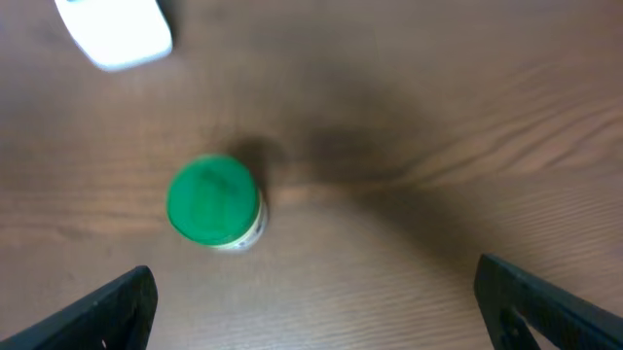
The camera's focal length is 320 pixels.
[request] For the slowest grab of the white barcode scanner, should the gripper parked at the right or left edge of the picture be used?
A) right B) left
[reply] A)
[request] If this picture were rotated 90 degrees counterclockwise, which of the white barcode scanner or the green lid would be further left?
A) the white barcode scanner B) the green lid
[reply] A)
